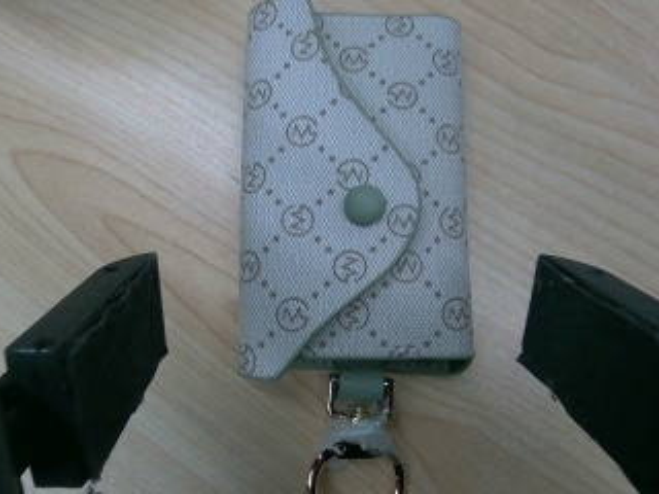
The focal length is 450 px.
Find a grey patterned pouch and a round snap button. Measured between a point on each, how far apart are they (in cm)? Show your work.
Grey patterned pouch: pixel (357, 297), depth ≈ 11.0 cm
Round snap button: pixel (363, 200), depth ≈ 11.0 cm
Offset across the image ≈ 2.4 cm
Depth offset = 11.0 − 11.0 = 0.0 cm
Distance = √(offset across the image² + depth offset²) = √(2.4² + 0.0²) = 2.4 cm
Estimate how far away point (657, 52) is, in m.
0.144
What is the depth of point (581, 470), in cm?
12.6
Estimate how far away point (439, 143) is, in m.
0.120
